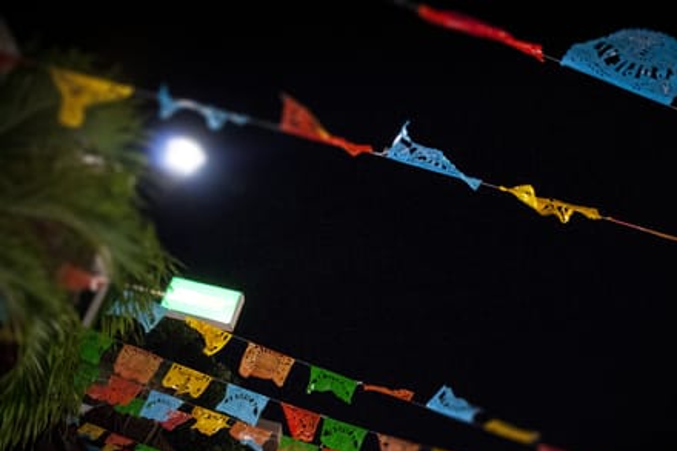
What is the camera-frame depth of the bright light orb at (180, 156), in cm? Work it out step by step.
Edge pixels: (161, 156), (206, 156)
Actual span parallel to the image plane ≈ 29.5 cm
Span in pixels = 206 - 161 = 45 px
Focal length ≈ 510 px
Distance = focal length * actual span / span in pixels = 510 * 29.5 / 45 = 334.3 cm
